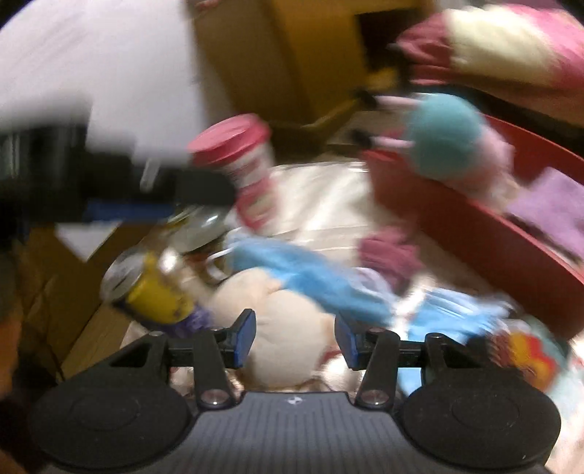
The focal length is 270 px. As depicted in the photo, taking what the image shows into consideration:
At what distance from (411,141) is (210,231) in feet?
0.625

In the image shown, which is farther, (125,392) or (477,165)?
(477,165)

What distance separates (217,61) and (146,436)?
114.7 cm

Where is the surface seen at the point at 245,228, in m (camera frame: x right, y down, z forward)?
(-0.057, -0.029, 0.311)

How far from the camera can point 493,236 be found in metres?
0.175

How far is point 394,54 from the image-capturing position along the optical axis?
38.8cm

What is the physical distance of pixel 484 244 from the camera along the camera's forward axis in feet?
0.621

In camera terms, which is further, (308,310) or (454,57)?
(454,57)

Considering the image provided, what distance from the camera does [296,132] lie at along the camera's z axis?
86.1 centimetres

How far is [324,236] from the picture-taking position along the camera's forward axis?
0.306 m

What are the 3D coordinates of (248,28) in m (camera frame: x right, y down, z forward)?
(-0.139, -0.685, 0.606)

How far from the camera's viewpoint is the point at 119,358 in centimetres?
6.6

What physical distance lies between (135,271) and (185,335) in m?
0.079

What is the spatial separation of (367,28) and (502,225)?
1570 mm

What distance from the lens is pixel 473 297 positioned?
19.9cm

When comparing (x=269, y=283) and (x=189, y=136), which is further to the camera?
(x=189, y=136)

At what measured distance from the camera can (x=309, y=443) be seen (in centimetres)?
4.3

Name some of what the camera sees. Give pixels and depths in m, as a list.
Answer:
- blue cloth (310, 277): 0.245 m
- yellow can (161, 292): 0.199 m
- cream plush (288, 328): 0.184 m
